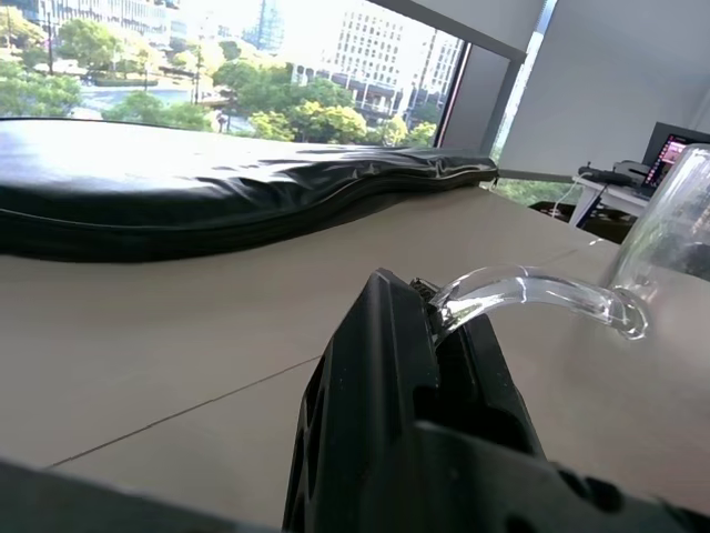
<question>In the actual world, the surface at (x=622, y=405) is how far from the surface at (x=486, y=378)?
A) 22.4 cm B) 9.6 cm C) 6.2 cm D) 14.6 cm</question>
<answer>D</answer>
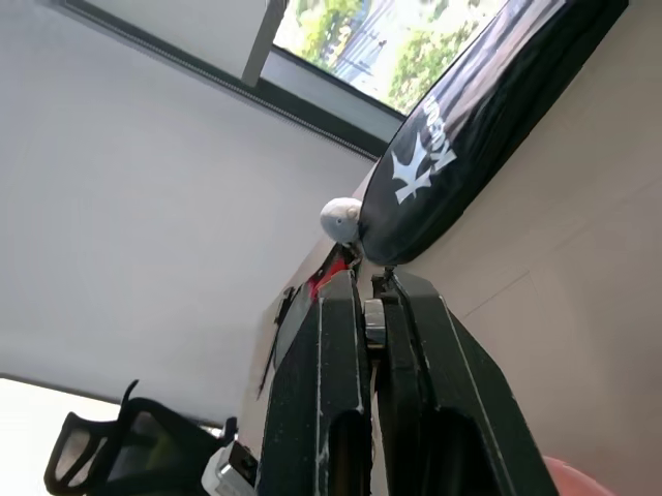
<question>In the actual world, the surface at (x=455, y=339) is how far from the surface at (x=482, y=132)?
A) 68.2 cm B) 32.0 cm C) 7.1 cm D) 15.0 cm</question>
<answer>B</answer>
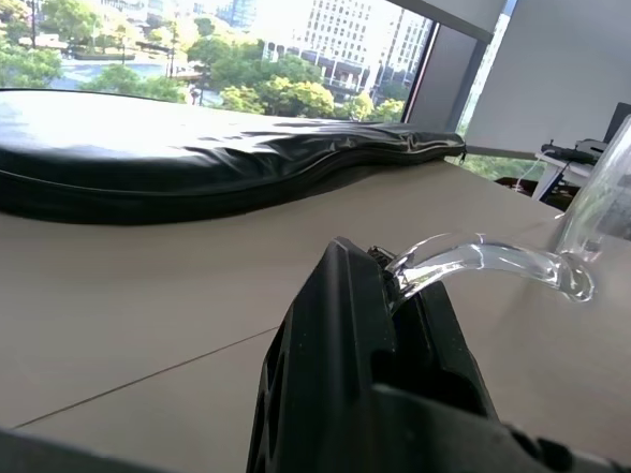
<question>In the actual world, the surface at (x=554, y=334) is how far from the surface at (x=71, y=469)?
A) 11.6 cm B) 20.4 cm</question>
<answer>B</answer>
